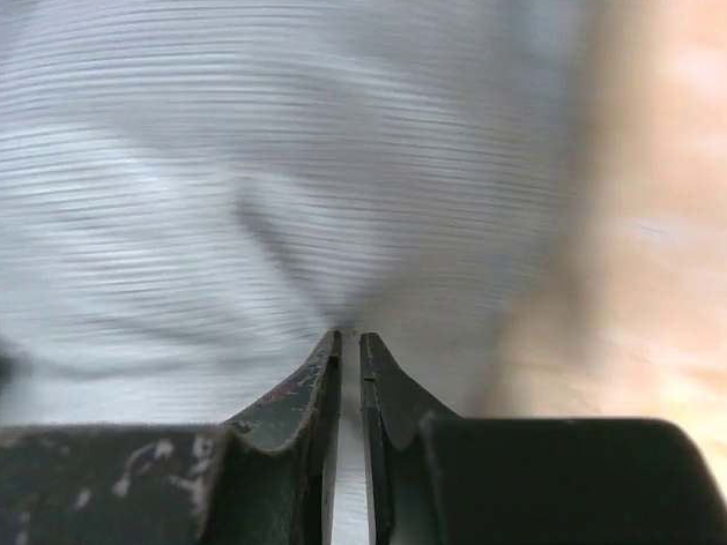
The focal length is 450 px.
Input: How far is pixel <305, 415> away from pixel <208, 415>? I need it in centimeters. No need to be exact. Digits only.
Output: 10
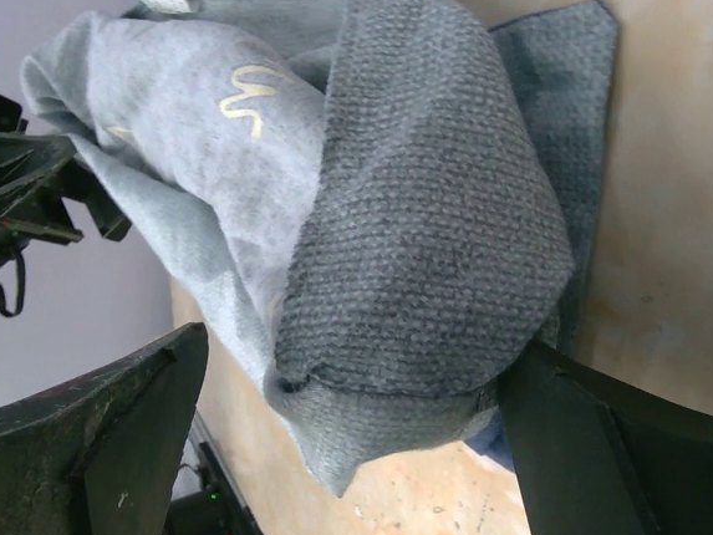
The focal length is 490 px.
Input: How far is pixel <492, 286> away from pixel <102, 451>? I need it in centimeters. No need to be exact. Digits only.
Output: 9
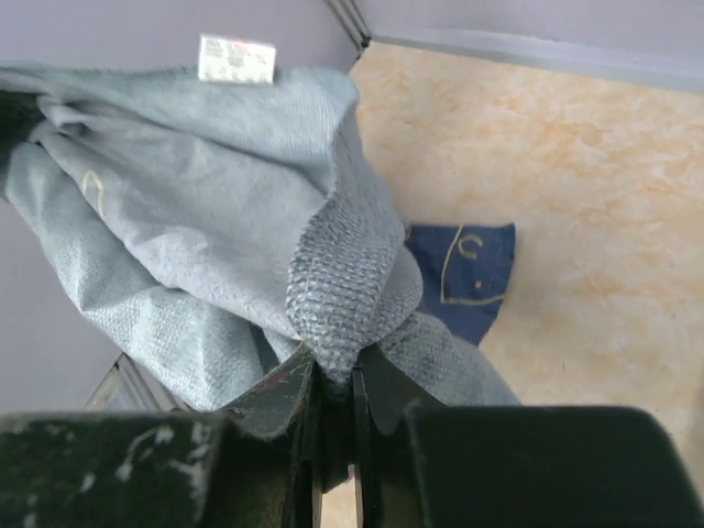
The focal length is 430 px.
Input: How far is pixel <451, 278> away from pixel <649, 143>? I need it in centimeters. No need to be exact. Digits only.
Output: 27
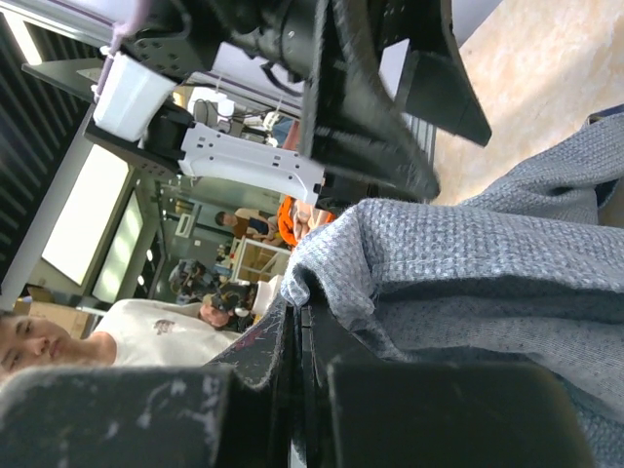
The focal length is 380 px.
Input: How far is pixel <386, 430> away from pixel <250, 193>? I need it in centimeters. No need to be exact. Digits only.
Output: 435
